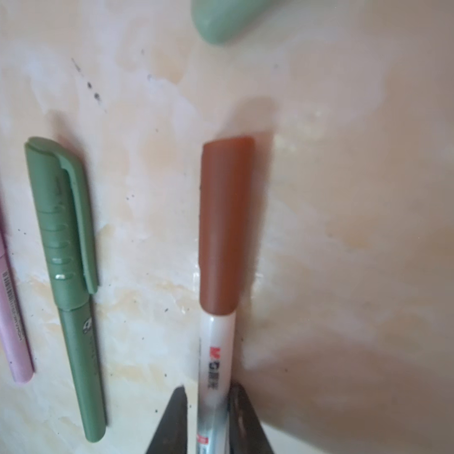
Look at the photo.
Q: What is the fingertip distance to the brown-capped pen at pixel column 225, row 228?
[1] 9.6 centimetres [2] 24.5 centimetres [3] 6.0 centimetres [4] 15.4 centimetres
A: 3
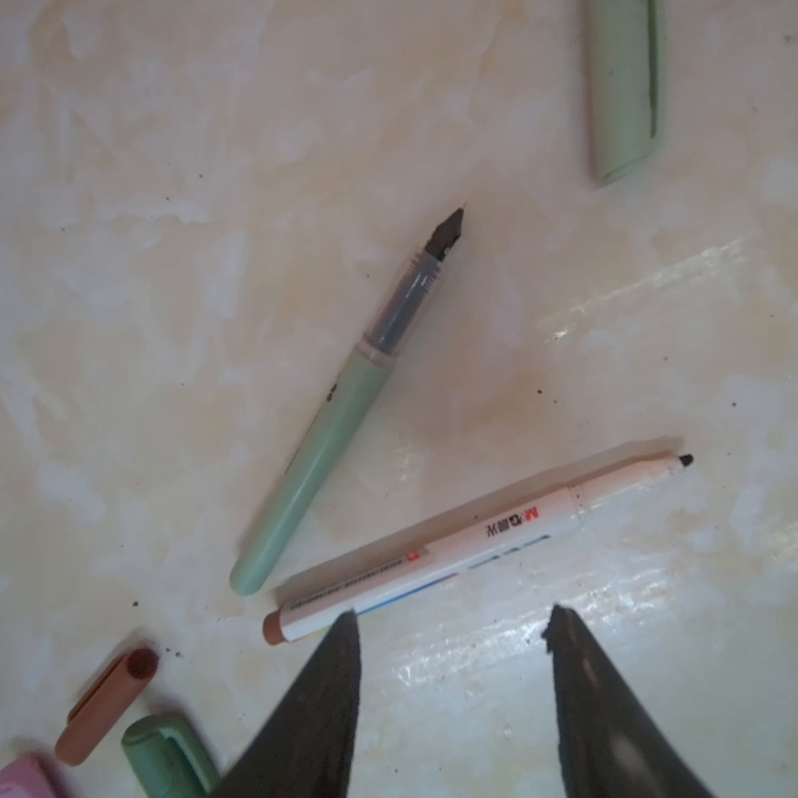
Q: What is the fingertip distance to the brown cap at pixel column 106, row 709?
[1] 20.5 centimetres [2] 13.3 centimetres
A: 2
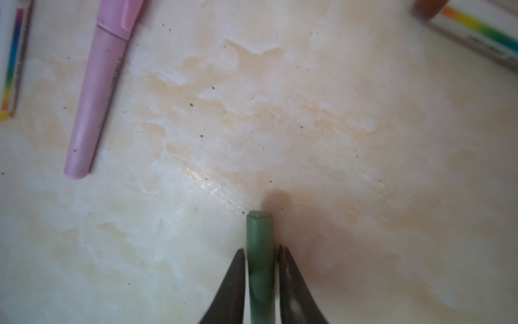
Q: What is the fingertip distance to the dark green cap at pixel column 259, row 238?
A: 1.6 centimetres.
